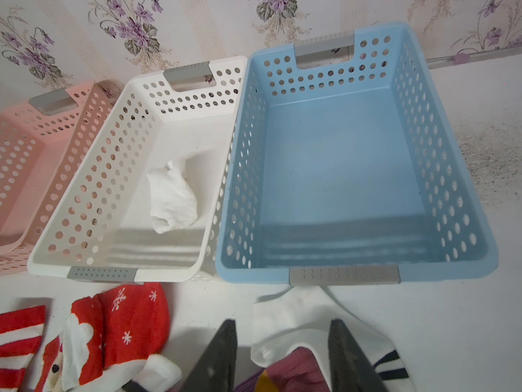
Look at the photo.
**Question:** After turning this image 90 degrees to the right, is the blue basket located at (349, 188) in the top or bottom half?
**Answer:** bottom

**Question:** If you faced the camera, which of your ears, right or left, would be nearer to the blue basket located at (349, 188)?
**Answer:** left

